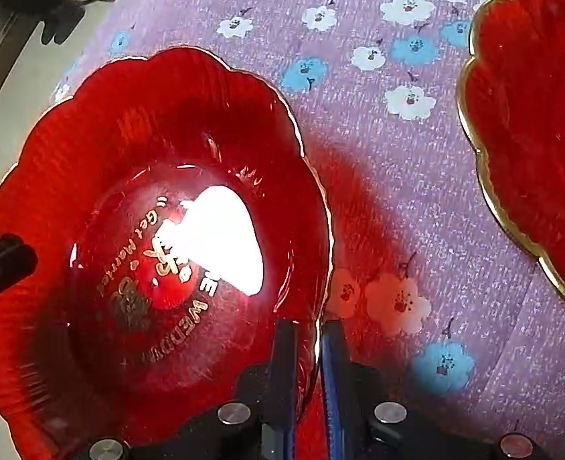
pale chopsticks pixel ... Pale chopsticks not found
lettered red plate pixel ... (159, 244)
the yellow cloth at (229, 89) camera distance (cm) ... Yellow cloth not visible
